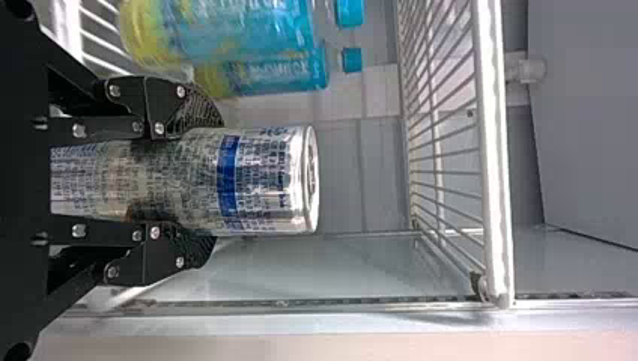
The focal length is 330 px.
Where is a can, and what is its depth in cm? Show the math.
Position in the image: (226, 181)
Edges: (184, 134), (185, 226)
Apparent span = √((185 - 184)² + (226 - 134)²) = 92 px
Physical span ≈ 4.2 cm
Depth = focal length × physical span / apparent span = 330 × 4.2 / 92 = 15.1 cm
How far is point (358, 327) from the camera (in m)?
0.21
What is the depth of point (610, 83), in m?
0.35
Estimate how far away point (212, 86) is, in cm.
40.3
